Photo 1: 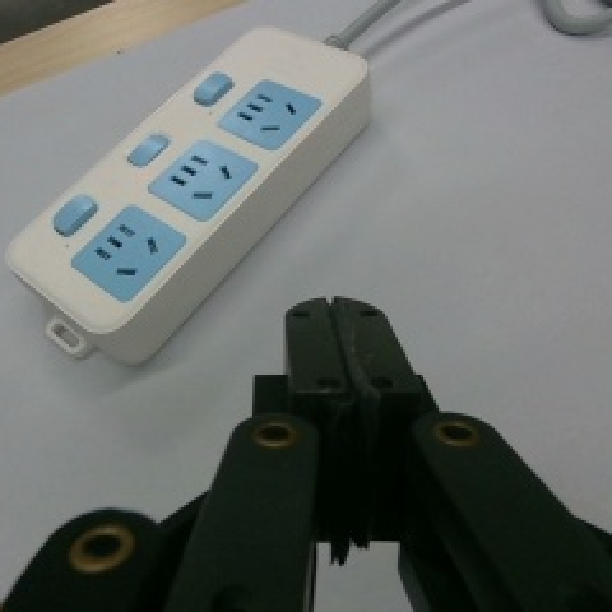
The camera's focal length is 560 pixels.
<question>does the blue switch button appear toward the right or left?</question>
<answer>Left.</answer>
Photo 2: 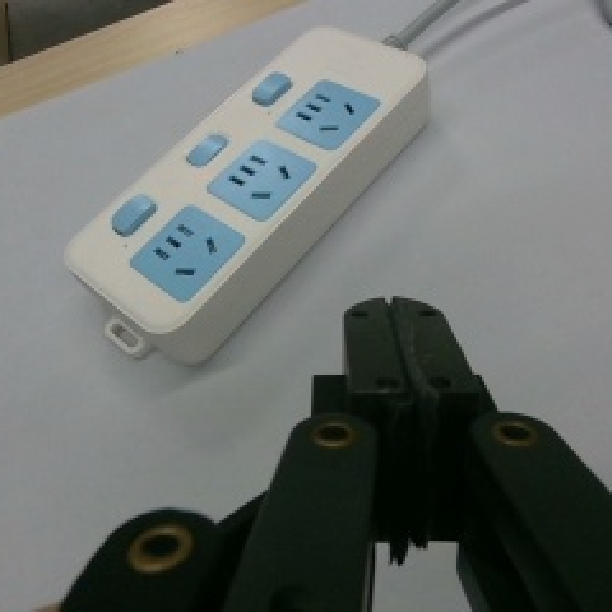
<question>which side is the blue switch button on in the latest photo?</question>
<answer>Left.</answer>
